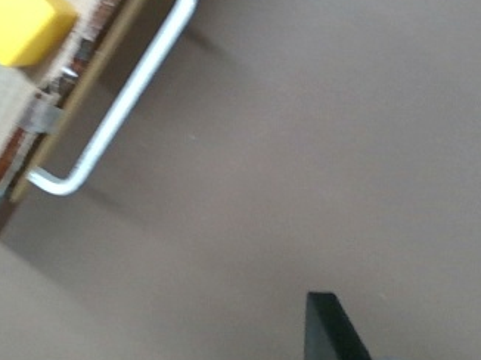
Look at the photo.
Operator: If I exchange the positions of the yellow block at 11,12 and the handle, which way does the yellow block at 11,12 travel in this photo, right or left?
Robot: right
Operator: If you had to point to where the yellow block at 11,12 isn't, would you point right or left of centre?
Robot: right
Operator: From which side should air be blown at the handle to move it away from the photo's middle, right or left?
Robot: right
